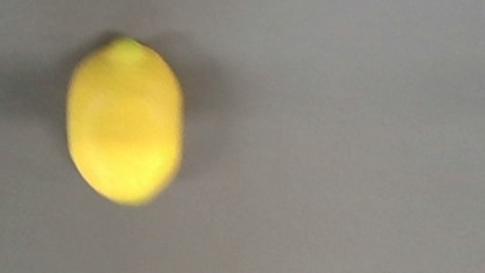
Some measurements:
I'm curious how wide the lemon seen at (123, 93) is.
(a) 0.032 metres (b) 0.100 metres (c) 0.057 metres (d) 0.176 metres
c
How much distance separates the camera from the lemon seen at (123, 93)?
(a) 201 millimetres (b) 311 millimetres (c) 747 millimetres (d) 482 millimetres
b
